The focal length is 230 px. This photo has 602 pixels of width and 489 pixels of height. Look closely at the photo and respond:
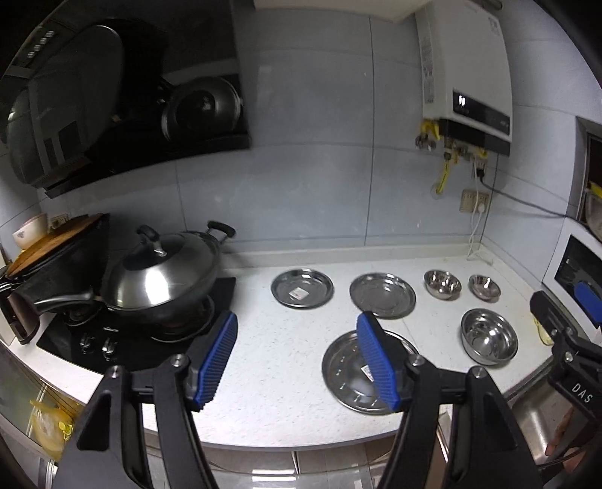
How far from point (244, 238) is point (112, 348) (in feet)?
1.660

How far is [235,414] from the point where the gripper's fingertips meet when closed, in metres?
0.330

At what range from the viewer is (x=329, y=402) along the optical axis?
0.344 metres

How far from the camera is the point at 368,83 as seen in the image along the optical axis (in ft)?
1.620

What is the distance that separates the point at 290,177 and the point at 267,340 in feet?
1.414

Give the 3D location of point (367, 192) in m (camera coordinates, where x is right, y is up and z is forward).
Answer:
(0.211, 0.184, 0.659)

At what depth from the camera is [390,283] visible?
62.9cm

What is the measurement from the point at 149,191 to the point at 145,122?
22.8 centimetres

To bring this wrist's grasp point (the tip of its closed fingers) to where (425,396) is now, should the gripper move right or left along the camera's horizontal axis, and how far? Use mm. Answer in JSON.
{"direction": "right", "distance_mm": 43}

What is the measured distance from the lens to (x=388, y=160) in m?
0.611

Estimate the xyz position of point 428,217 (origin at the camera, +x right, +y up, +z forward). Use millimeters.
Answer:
(459, 124, 715)

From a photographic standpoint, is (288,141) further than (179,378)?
Yes

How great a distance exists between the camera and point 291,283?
25.72 inches

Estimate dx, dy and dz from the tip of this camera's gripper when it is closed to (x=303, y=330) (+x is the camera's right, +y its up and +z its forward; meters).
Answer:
(0.012, -0.141, 0.370)

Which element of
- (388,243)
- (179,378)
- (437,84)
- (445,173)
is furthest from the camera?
(388,243)

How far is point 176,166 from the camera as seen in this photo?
57.0 centimetres

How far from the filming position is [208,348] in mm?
85

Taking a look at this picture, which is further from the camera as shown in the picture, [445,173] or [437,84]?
[445,173]

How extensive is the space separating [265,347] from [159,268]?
0.893 ft

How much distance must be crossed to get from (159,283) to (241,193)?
35.8cm

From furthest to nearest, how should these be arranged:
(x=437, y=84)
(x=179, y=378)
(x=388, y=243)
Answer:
(x=388, y=243) → (x=437, y=84) → (x=179, y=378)

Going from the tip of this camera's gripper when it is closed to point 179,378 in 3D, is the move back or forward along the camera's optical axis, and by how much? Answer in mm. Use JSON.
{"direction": "back", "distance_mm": 64}

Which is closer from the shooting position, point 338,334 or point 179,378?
point 179,378

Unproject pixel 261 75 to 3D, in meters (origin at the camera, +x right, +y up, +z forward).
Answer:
(-0.096, 0.470, 0.469)

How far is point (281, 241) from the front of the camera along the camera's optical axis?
0.717 metres

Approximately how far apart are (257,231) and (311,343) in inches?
14.78

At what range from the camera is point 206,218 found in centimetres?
66.0
